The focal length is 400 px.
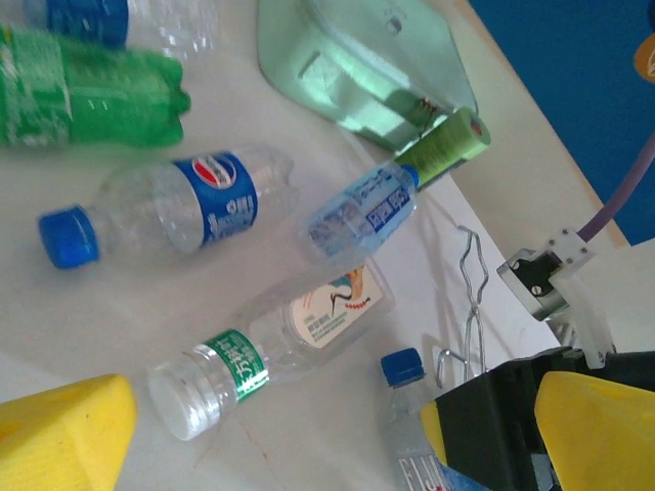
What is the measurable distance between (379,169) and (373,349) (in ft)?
0.519

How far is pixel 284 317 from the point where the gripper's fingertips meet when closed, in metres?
0.138

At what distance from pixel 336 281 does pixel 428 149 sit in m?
0.233

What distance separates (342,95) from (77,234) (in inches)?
11.50

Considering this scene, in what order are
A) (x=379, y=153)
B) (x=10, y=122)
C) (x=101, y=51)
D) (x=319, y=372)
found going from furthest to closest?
1. (x=379, y=153)
2. (x=319, y=372)
3. (x=101, y=51)
4. (x=10, y=122)

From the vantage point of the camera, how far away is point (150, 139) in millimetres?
254

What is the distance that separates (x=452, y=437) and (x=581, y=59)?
1.640ft

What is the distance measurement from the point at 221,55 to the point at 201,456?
0.339 meters

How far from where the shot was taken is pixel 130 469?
20.2 centimetres

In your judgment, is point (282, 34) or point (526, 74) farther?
point (526, 74)

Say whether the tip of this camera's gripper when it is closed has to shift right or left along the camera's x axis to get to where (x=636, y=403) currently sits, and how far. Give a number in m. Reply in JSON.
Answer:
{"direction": "right", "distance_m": 0.055}

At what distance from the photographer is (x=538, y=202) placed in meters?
0.576

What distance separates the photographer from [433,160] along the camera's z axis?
42.9 centimetres

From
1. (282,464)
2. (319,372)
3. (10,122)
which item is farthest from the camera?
(319,372)

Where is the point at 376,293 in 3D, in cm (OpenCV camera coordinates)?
(3.3, 3.3, 27.9)

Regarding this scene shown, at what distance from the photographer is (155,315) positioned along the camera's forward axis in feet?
0.794

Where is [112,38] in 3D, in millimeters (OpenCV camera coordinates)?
(-141, -135, 260)

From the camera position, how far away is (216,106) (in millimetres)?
348

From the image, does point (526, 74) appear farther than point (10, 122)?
Yes

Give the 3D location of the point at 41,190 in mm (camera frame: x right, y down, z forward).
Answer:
(-167, -32, 232)

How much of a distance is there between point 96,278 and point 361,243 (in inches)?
6.96

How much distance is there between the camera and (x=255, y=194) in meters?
0.259

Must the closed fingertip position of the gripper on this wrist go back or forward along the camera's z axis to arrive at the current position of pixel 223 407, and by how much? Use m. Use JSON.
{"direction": "forward", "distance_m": 0.109}

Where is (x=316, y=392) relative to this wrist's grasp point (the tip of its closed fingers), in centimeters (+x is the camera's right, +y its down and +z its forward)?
(-1.0, 7.1, 19.5)

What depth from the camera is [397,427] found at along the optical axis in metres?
0.319

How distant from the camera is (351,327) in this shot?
0.252 metres

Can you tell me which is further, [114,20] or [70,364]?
[114,20]
